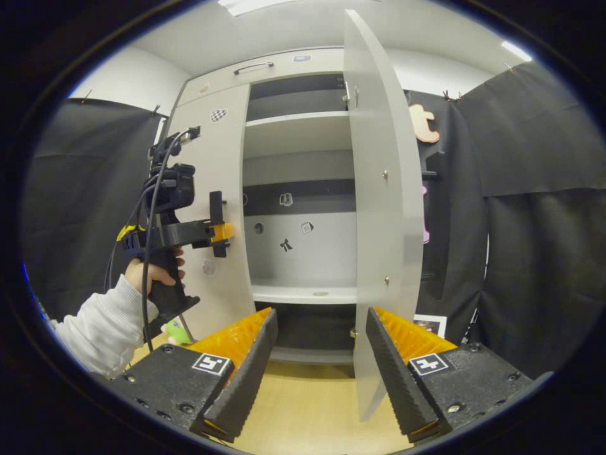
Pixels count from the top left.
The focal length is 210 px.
estimated depth of pixel <180, 120> (m): 0.410
estimated depth of pixel <395, 282> (m): 0.128
proximity winner pixel <464, 227> vs pixel <235, 112>: pixel <235, 112>
pixel <484, 308> vs pixel <394, 179> farther: pixel <484, 308>
pixel <395, 282> → pixel <180, 120> length (m): 0.631
Distance (pixel <464, 227>, pixel <235, 112>) (m): 1.084
